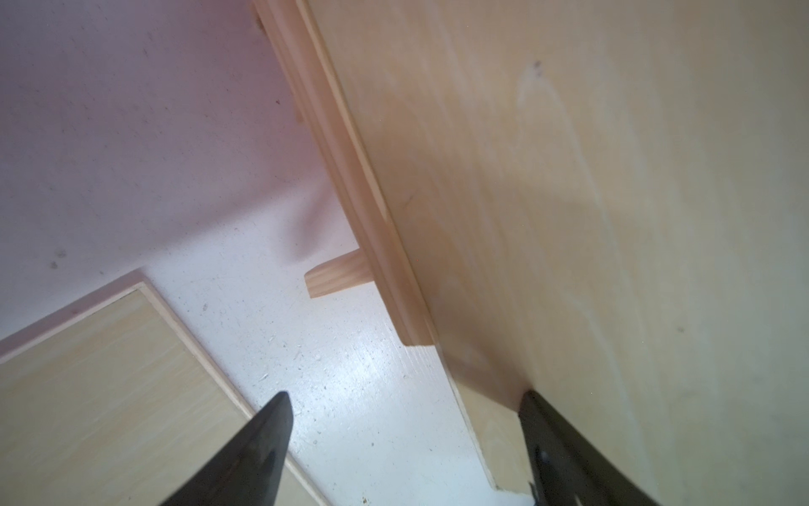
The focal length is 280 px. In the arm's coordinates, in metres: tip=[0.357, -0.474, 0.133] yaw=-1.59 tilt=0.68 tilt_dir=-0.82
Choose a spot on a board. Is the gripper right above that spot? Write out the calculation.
Board: pixel (122, 408)
Spot straight below the gripper: (322, 325)
Gap right in the picture ≈ -0.102 m
Gap up in the picture ≈ -0.026 m
Picture right, in the arm's axes = (cos(yaw), sin(yaw)) = (cos(-1.59), sin(-1.59)) = (-0.019, -1.000)
Picture up, in the arm's axes = (-sin(yaw), cos(yaw)) = (1.000, -0.019)
Move = gap right * picture right + gap up * picture up = -0.102 * (-0.019, -1.000) + (-0.026) * (1.000, -0.019) = (-0.024, 0.102) m
Target = tip + move = (0.357, -0.474) + (-0.024, 0.102) = (0.333, -0.372) m
Distance to move = sqrt((-0.024)^2 + 0.102^2) = 0.105 m
Lined up (within 0.02 m)? 0.105 >= 0.02, so no
